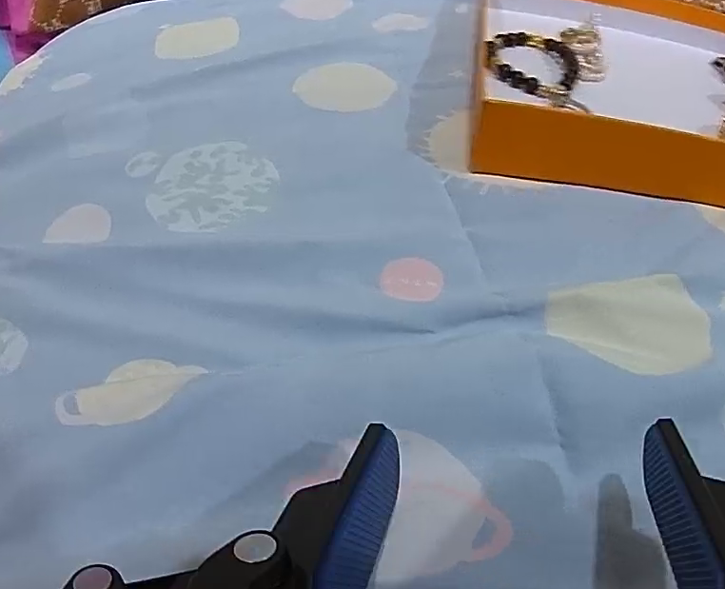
The real-world distance between the spot at x=661, y=431 and the spot at x=202, y=147 is approximately 20.3 cm.
Along the camera's viewing axis, the spot at x=223, y=284 is 18.2 cm out.
Taking depth into account, the spot at x=144, y=375 and the spot at x=236, y=442 are 3.6 cm apart.
Going straight from the spot at x=223, y=284 to the spot at x=274, y=496 covers 7.2 cm.
The spot at x=661, y=431 lies at roughly 10.2 cm from the camera.
With the spot at x=144, y=375 set to zero depth, the spot at x=582, y=157 sits at 4.7 cm.
Of the spot at x=274, y=496 and the spot at x=202, y=147, the one nearer the lens is the spot at x=274, y=496.
The range from the camera to the spot at x=236, y=442 is 14.6 cm.
